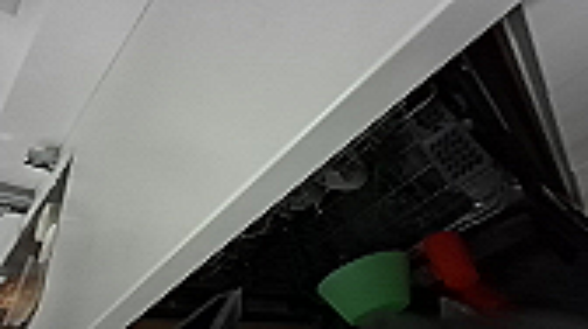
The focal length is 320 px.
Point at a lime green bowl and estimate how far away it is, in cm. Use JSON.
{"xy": [369, 285], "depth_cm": 59.5}
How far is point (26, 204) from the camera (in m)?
1.004
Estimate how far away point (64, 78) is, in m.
0.770
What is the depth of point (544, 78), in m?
0.242
